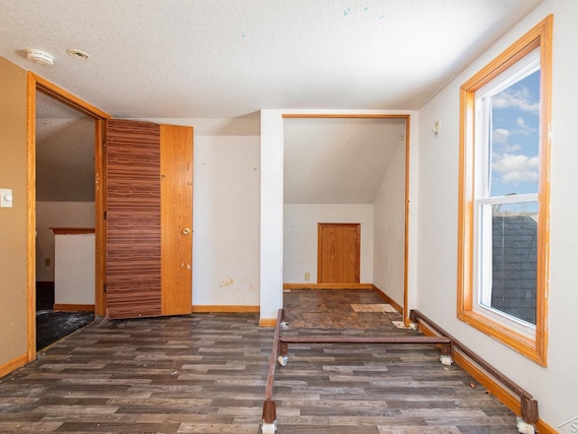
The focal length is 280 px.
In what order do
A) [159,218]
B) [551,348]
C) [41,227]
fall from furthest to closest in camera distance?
[41,227]
[159,218]
[551,348]

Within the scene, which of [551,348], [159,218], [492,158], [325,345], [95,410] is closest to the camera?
[551,348]

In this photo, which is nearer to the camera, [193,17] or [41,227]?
[193,17]

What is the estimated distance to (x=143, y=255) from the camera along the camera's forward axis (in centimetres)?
300

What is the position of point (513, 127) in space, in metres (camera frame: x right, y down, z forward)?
(1.42, -0.56, 1.75)

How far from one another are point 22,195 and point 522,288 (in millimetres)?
3442

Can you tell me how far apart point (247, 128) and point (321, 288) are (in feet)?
8.40

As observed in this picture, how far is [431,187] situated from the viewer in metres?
2.53

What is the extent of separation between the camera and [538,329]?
141 centimetres

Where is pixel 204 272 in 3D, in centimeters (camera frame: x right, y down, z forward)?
(-101, 67, 336)

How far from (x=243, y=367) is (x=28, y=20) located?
250 centimetres

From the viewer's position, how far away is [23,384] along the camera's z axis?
1.84 meters

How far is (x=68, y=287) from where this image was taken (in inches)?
128

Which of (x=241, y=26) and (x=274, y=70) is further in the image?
(x=274, y=70)

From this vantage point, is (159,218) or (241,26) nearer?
(241,26)

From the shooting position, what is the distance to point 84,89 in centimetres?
242

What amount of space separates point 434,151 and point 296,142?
1586mm

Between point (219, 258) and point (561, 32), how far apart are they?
3270mm

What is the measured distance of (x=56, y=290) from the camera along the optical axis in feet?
10.7

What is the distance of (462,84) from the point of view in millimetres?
2054

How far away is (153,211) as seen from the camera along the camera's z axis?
303 cm

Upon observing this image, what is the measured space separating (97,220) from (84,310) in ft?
3.70

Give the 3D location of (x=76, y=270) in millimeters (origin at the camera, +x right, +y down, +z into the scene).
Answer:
(-2431, 617, 3229)
